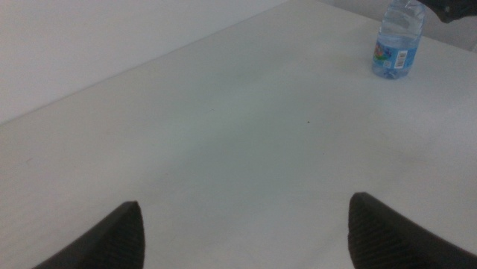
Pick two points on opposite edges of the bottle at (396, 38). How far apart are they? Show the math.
Physical size ≈ 6.0 cm
Edges: (379, 33), (417, 44)
Size in the image = sqrt((417 - 379)^2 + (44 - 33)^2) = 40 px
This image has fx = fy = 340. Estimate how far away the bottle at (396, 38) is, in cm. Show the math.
Distance = focal length * physical size / size in the image = 340 * 6.0 / 40 = 51.0 cm
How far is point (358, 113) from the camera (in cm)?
51.4
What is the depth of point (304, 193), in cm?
41.1
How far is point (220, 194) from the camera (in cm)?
41.9
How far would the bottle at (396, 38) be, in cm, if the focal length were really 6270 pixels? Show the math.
Distance = focal length * physical size / size in the image = 6270 * 6.0 / 40 = 940.5 cm
